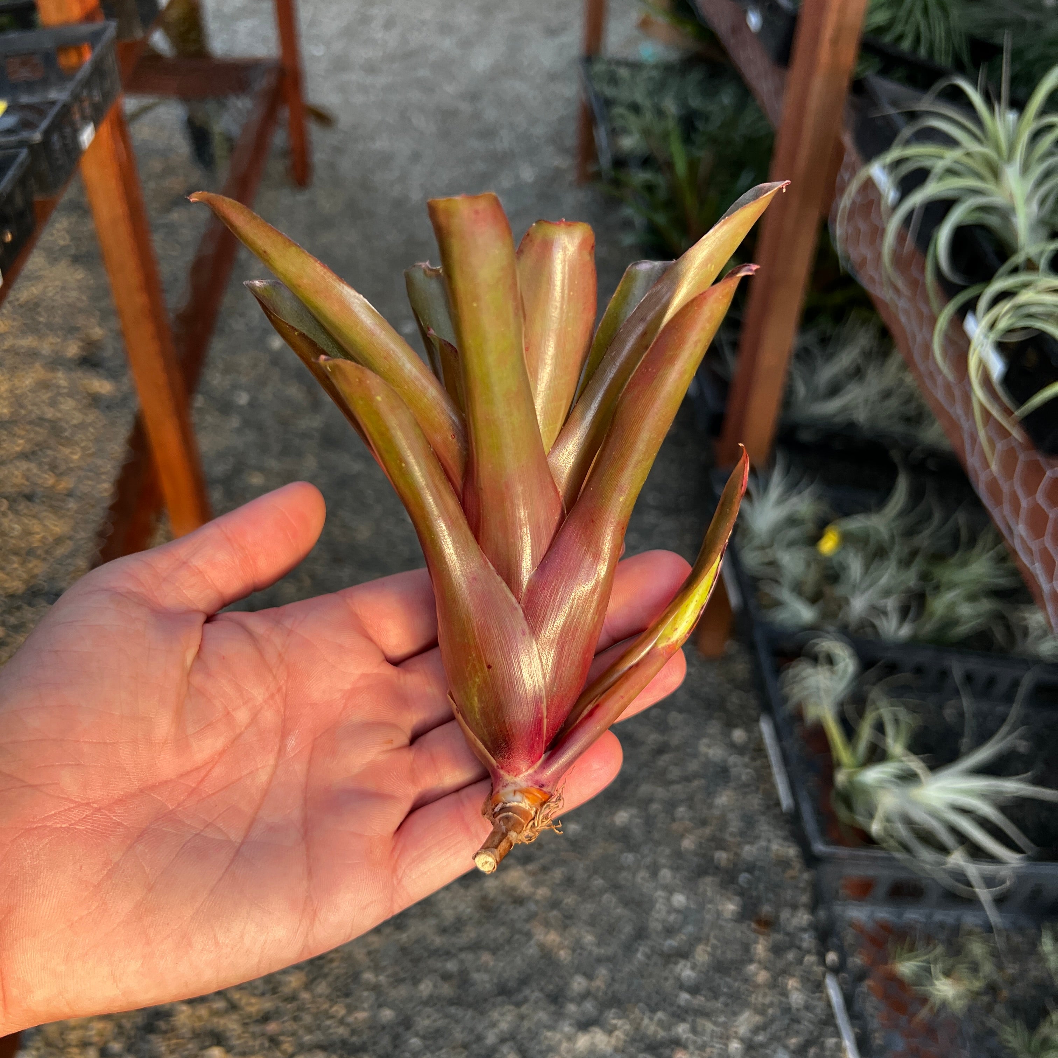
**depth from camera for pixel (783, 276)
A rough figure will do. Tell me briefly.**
The z-distance from the camera to pixel (783, 276) is 33 cm.

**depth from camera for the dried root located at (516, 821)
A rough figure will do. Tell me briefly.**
The z-distance from the camera to the dried root located at (516, 821) is 24 cm.

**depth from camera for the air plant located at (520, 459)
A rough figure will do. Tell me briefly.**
The z-distance from the camera to the air plant located at (520, 459) is 24 cm.

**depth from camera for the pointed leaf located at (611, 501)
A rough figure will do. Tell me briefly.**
The z-distance from the camera to the pointed leaf located at (611, 501) is 24 cm.

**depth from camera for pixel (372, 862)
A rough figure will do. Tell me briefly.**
The z-distance from the camera to pixel (372, 862) is 25 cm.

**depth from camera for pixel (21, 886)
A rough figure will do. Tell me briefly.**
The z-distance from the camera to pixel (21, 886) is 23 cm.

